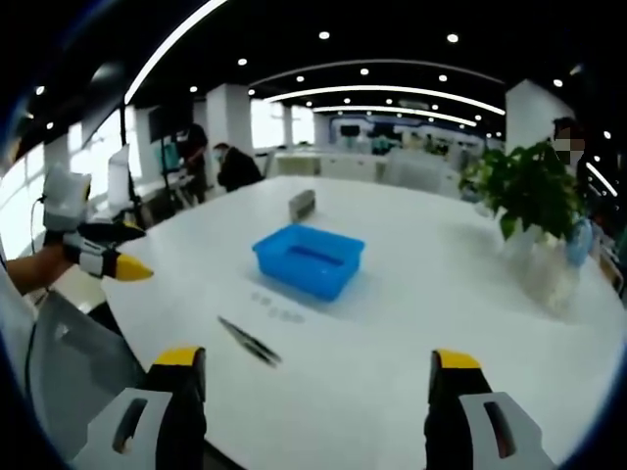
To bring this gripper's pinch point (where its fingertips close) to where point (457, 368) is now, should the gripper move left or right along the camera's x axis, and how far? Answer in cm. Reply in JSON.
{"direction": "right", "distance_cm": 6.2}

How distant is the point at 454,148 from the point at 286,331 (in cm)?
339.4

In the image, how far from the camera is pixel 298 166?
357.8 cm

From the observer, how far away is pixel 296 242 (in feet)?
1.396

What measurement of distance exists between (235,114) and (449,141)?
16.165 ft

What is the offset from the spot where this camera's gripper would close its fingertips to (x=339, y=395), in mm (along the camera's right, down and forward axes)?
(20, 95, 57)

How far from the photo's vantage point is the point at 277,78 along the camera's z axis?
3.313m

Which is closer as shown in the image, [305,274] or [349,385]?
[349,385]

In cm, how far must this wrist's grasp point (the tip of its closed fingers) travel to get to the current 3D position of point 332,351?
12.8

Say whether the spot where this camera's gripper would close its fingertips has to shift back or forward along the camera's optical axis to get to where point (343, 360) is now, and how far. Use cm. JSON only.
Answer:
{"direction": "forward", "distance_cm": 9.6}

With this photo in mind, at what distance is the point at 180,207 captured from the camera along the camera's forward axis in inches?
79.65

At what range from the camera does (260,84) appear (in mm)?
3281

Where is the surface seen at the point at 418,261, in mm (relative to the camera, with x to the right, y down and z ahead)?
(215, 27, 401)

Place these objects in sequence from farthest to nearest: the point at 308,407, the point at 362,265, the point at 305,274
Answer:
1. the point at 362,265
2. the point at 305,274
3. the point at 308,407

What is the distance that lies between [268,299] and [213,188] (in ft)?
14.692

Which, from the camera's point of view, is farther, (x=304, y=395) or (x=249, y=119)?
(x=249, y=119)

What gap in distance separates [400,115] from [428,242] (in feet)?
18.234

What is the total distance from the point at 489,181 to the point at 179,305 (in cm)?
73.9

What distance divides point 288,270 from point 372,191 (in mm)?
715

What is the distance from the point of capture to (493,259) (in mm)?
397

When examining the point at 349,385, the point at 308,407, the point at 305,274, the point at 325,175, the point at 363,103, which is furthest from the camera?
the point at 363,103

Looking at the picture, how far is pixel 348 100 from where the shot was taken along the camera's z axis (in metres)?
4.646

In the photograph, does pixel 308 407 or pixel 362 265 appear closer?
pixel 308 407

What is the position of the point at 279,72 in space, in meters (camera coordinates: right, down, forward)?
(-0.687, -3.274, 2.786)

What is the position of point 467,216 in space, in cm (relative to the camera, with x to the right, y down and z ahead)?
(60.1, -12.8, 66.3)

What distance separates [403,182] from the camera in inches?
57.71

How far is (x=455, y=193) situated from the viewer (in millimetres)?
1847
